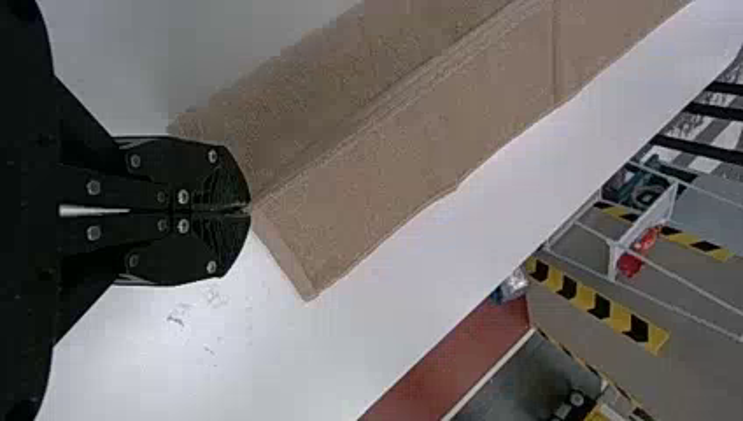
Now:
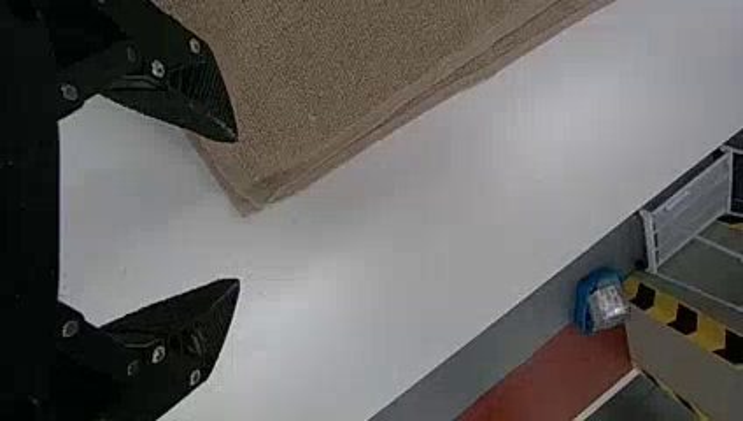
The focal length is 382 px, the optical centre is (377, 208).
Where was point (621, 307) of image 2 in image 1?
[523, 281]
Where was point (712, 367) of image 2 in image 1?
[586, 323]
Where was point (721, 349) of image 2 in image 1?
[592, 309]
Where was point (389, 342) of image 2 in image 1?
[392, 348]
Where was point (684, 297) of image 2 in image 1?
[568, 270]
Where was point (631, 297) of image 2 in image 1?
[530, 272]
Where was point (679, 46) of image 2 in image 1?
[570, 142]
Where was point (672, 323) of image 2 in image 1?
[559, 291]
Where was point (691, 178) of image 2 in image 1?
hidden
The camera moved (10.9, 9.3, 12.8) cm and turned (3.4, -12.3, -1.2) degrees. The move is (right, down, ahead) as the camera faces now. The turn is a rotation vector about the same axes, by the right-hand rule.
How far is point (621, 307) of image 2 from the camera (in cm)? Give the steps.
Same point in image 1: (523, 281)
Lens distortion: small
Corrected for the turn = (523, 281) rotated by (-3.4, 12.3, 1.2) degrees = (628, 319)
Parallax in y = 319 - 307 = 12 px
Pixels from centre = 319 - 208 = 111 px
Depth = (focal length * move down - pixels from centre * move ahead) / parallax = (382 * 9.3 - 111 * 12.8) / 12 = (3552.6 - 1420.8) / 12 = 2131.8 / 12 = 177.7 cm
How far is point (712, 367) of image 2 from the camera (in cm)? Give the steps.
Same point in image 1: (586, 323)
Lens distortion: small
Corrected for the turn = (586, 323) rotated by (-3.4, 12.3, 1.2) degrees = (712, 376)
Parallax in y = 376 - 367 = 9 px, too small to triangulate
Depth by eye: about 170.4 cm
